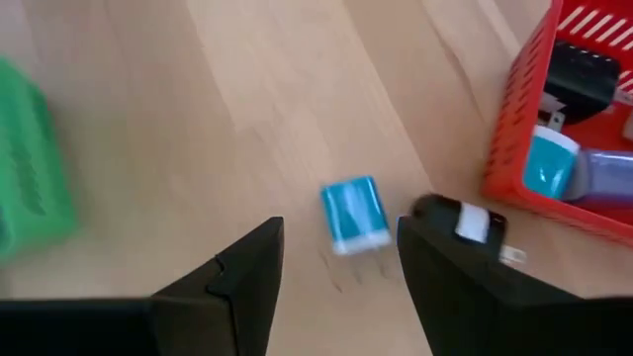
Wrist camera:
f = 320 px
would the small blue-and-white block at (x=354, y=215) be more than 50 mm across No
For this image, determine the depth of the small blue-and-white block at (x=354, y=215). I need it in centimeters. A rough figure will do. 15 cm, roughly.
